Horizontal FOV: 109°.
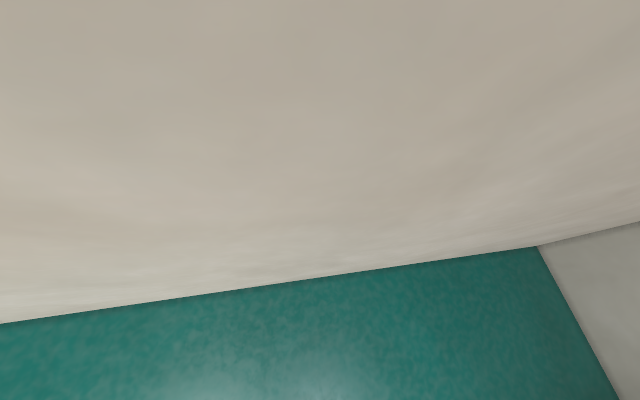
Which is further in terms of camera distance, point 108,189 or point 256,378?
point 256,378

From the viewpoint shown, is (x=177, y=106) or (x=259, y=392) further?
(x=259, y=392)

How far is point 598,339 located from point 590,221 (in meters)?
1.239

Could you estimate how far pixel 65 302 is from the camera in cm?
82.0

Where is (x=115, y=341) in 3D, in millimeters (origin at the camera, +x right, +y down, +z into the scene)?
(-1010, 699, 1127)

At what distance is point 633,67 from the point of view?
193 millimetres

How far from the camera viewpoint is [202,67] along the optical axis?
13.7cm

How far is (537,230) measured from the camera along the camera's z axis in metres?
1.044

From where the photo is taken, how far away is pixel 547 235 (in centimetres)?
130.8

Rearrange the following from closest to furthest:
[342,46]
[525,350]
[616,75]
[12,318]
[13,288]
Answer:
[342,46], [616,75], [13,288], [12,318], [525,350]

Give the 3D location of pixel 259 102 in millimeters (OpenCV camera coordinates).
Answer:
(-44, -71, 166)

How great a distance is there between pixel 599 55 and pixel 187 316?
5.204 ft

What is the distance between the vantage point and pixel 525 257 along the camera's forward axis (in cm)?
184.5

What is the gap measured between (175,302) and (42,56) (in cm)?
144.4

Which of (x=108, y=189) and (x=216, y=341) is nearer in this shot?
(x=108, y=189)

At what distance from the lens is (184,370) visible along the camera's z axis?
1133 millimetres

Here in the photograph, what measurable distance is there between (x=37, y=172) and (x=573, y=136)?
1.873 feet

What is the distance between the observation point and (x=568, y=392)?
1.460m

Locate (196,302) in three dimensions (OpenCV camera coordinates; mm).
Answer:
(-684, 568, 1264)

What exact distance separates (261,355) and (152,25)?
1.457 m

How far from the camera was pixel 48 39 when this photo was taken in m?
0.113

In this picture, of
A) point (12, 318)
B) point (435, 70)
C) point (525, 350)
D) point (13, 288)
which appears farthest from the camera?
point (525, 350)

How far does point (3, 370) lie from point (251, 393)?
1088mm
